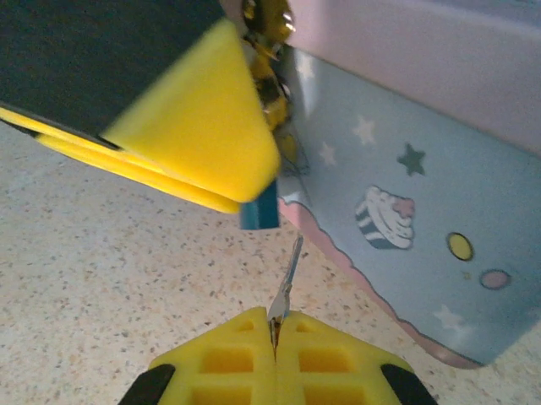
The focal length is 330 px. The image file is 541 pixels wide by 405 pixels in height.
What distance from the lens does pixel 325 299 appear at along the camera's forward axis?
0.508 ft

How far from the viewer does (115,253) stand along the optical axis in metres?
0.21

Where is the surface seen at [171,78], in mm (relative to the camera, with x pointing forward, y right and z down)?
(64, -19, -25)

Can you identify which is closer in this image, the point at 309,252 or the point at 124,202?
the point at 309,252

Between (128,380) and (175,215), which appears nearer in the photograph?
(128,380)

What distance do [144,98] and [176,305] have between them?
0.456 feet

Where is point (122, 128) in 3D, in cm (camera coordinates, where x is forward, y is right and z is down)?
(6.1, -2.8, -1.4)

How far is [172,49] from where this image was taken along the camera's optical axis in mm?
64

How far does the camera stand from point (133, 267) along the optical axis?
199mm

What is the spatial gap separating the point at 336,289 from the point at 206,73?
120 mm

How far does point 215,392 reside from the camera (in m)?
0.06

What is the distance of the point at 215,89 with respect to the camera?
6.9 cm

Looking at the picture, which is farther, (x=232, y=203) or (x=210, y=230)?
(x=210, y=230)

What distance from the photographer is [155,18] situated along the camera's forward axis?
0.06m

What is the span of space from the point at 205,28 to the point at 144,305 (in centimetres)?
15.9

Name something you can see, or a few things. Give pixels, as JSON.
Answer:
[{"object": "padlock", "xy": [269, 29]}, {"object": "key", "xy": [286, 283]}]

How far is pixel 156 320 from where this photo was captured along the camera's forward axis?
0.18 m

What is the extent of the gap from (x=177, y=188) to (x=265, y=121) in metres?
0.04
